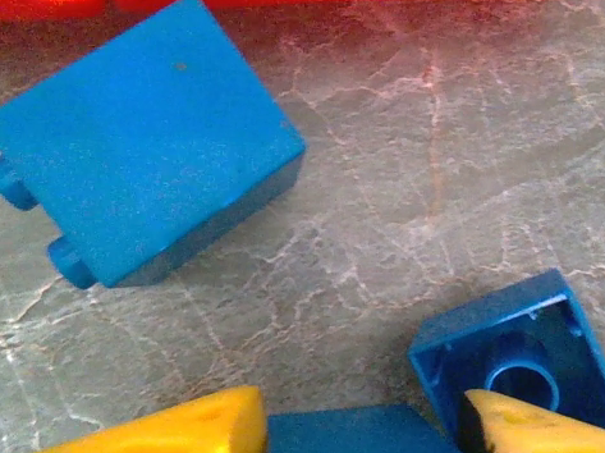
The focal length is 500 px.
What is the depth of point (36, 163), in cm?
7.5
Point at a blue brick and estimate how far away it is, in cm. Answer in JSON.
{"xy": [521, 341], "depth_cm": 10.1}
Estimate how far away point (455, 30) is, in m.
0.123
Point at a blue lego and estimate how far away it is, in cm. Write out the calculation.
Pixel: (149, 147)
Endpoints: (48, 215), (251, 72)
Apparent size = √((251 − 48)² + (215 − 72)²) = 248 px
Real size ≈ 3.8 cm
Distance = focal length × real size / apparent size = 500 × 3.8 / 248 = 7.7 cm
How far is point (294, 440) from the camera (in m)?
0.093
